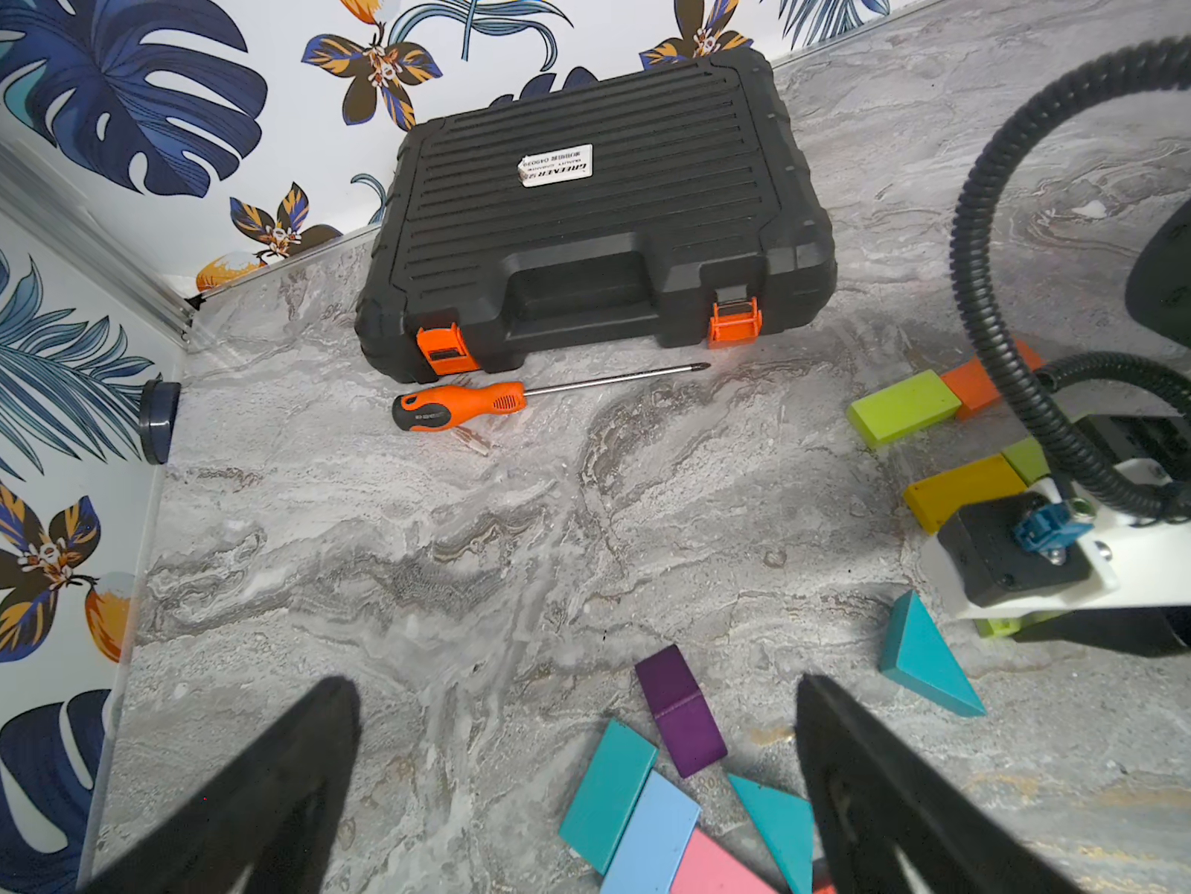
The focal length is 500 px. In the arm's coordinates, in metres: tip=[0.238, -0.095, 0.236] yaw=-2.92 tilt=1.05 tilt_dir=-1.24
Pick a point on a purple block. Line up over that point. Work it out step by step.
Purple block: pixel (682, 713)
Spot straight below the gripper: (651, 744)
Error right in the image ≈ 0.018 m
Error up in the image ≈ 0.013 m
Image right, in the arm's axes = (cos(yaw), sin(yaw)) = (cos(-2.92), sin(-2.92)) = (-0.976, -0.220)
Image up, in the arm's axes = (-sin(yaw), cos(yaw)) = (0.220, -0.976)
Move = error right × image right + error up × image up = 0.018 × (-0.976, -0.220) + 0.013 × (0.220, -0.976) = (-0.015, -0.017) m
Target = tip + move = (0.238, -0.095) + (-0.015, -0.017) = (0.223, -0.112) m
Distance to move = √((-0.015)² + (-0.017)²) = 0.023 m
Lined up already (within 0.02 m)? 0.023 ≥ 0.02, so no
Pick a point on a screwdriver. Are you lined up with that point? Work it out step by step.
Screwdriver: pixel (461, 407)
Spot straight below the gripper: (651, 744)
Error right in the image ≈ -0.134 m
Error up in the image ≈ 0.220 m
Image right, in the arm's axes = (cos(yaw), sin(yaw)) = (cos(-2.92), sin(-2.92)) = (-0.976, -0.220)
Image up, in the arm's axes = (-sin(yaw), cos(yaw)) = (0.220, -0.976)
Move = error right × image right + error up × image up = -0.134 × (-0.976, -0.220) + 0.220 × (0.220, -0.976) = (0.179, -0.185) m
Target = tip + move = (0.238, -0.095) + (0.179, -0.185) = (0.417, -0.280) m
Distance to move = √(0.179² + (-0.185)²) = 0.257 m
Lined up (within 0.02 m)? 0.257 ≥ 0.02, so no
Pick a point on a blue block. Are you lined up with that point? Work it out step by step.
Blue block: pixel (651, 840)
Spot straight below the gripper: (651, 744)
Error right in the image ≈ -0.003 m
Error up in the image ≈ -0.038 m
Image right, in the arm's axes = (cos(yaw), sin(yaw)) = (cos(-2.92), sin(-2.92)) = (-0.976, -0.220)
Image up, in the arm's axes = (-sin(yaw), cos(yaw)) = (0.220, -0.976)
Move = error right × image right + error up × image up = -0.003 × (-0.976, -0.220) + (-0.038) × (0.220, -0.976) = (-0.005, 0.038) m
Target = tip + move = (0.238, -0.095) + (-0.005, 0.038) = (0.233, -0.057) m
Distance to move = √((-0.005)² + 0.038²) = 0.038 m
Lined up (within 0.02 m)? 0.038 ≥ 0.02, so no
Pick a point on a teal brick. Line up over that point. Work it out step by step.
Teal brick: pixel (607, 796)
Spot straight below the gripper: (651, 744)
Error right in the image ≈ -0.025 m
Error up in the image ≈ -0.022 m
Image right, in the arm's axes = (cos(yaw), sin(yaw)) = (cos(-2.92), sin(-2.92)) = (-0.976, -0.220)
Image up, in the arm's axes = (-sin(yaw), cos(yaw)) = (0.220, -0.976)
Move = error right × image right + error up × image up = -0.025 × (-0.976, -0.220) + (-0.022) × (0.220, -0.976) = (0.020, 0.027) m
Target = tip + move = (0.238, -0.095) + (0.020, 0.027) = (0.258, -0.068) m
Distance to move = √(0.020² + 0.027²) = 0.034 m
Lined up already (within 0.02 m)? 0.034 ≥ 0.02, so no
